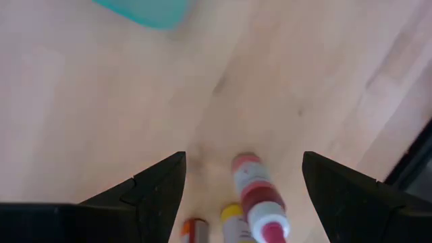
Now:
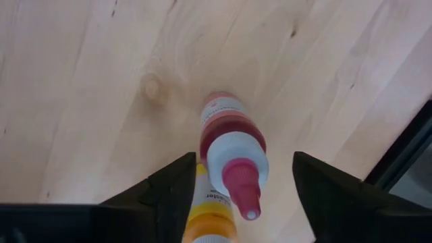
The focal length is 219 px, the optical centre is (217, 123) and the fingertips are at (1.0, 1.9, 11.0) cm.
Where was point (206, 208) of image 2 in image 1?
out of view
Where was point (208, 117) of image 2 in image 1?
[244, 183]
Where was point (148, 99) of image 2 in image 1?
[192, 160]
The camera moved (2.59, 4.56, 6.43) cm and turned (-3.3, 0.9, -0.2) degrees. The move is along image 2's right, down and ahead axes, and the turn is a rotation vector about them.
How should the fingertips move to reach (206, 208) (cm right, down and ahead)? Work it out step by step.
Same point in image 1: out of view, so can't triangulate
Depth ≈ 14.4 cm
Right of the camera = (x − centre x) × depth ÷ focal length = (206 − 217) × 14.4 ÷ 219 = -0.7 cm
Down from the camera = (y − centre y) × depth ÷ focal length = (208 − 123) × 14.4 ÷ 219 = 5.6 cm
Offset = (right, down, depth) − fingertips = (-0.7, 5.6, 14.4) − (1.0, 1.9, 11.0) = (-1.7, 3.7, 3.4) cm
Between the fingers? no
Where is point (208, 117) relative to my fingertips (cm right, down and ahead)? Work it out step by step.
Same point in image 1: (244, 183)
Lens distortion: small
Corrected for the turn = (244, 183) rotated by (3.3, -0.9, 0.2) degrees = (240, 170)
Parallax in y = 170 − 117 = 53 px
Pixels from centre = 170 − 123 = 47 px
Depth = (focal length × move down − pixels from centre × move ahead) ÷ parallax = (219 × 4.56 − 47 × 6.43) ÷ 53 = (998.64 − 302.21) ÷ 53 = 696.43 ÷ 53 = 13.1 cm
Right of the camera = (x − centre x) × depth ÷ focal length = (208 − 217) × 13.1 ÷ 219 = -0.5 cm
Down from the camera = (y − centre y) × depth ÷ focal length = (117 − 123) × 13.1 ÷ 219 = -0.4 cm
Offset = (right, down, depth) − fingertips = (-0.5, -0.4, 13.1) − (1.0, 1.9, 11.0) = (-1.5, -2.3, 2.1) cm
Between the fingers? no
